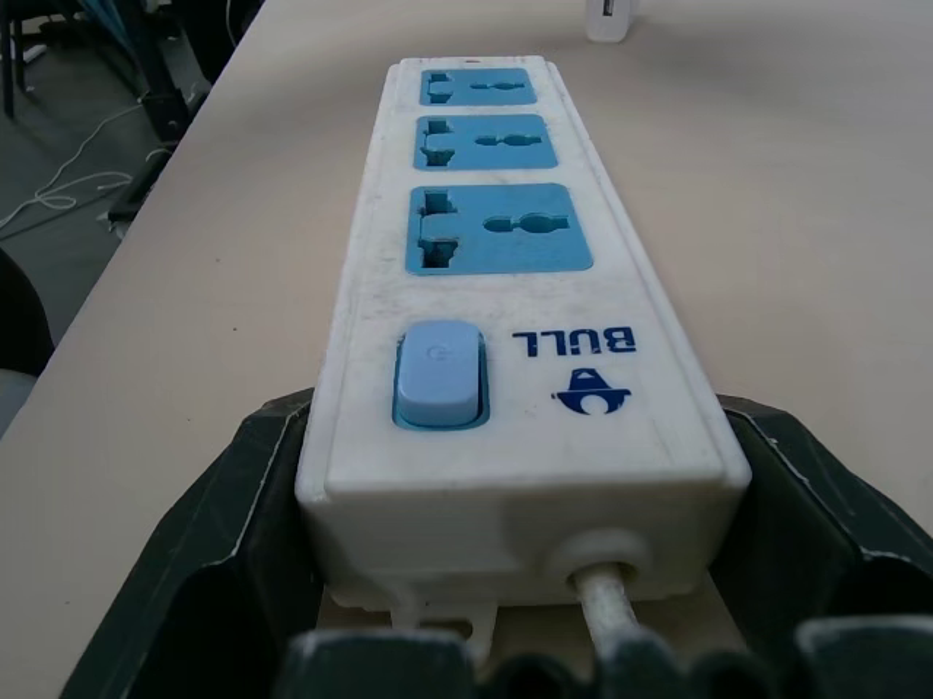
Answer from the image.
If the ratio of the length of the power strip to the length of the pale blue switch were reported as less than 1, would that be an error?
yes
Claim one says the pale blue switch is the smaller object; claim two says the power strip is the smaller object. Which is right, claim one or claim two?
claim one
